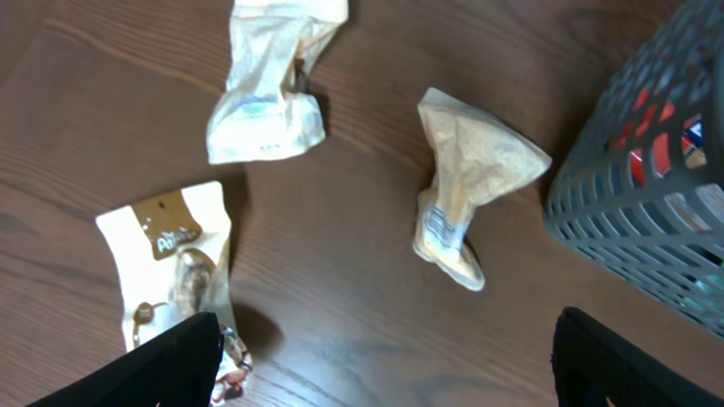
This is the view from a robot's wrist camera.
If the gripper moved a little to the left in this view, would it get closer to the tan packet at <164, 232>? yes
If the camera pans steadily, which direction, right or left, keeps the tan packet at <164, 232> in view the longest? left
